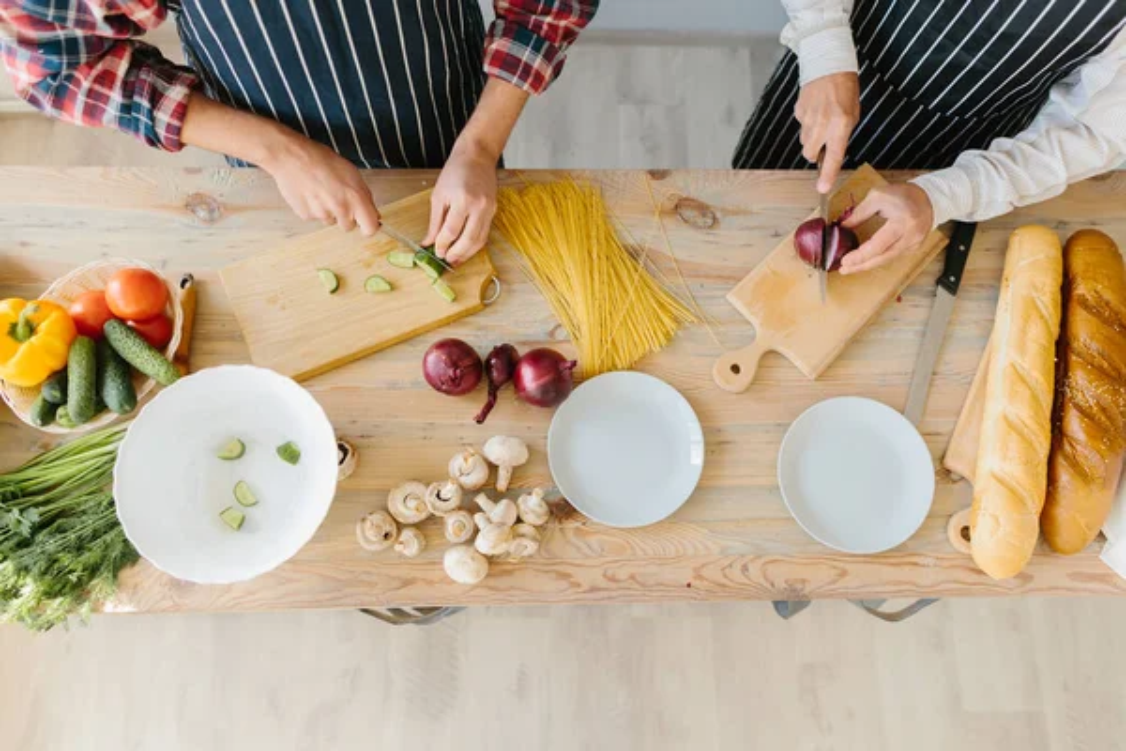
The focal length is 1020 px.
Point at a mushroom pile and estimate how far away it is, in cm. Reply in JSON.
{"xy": [458, 522], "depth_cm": 118.1}
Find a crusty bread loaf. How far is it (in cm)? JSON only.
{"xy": [1016, 406], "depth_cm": 121.2}
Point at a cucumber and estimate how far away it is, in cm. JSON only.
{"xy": [81, 382], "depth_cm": 114.8}
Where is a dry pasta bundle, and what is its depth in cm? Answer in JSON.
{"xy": [590, 275], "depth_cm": 128.6}
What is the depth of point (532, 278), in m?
1.295
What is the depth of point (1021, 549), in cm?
117.2
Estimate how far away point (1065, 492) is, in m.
1.197
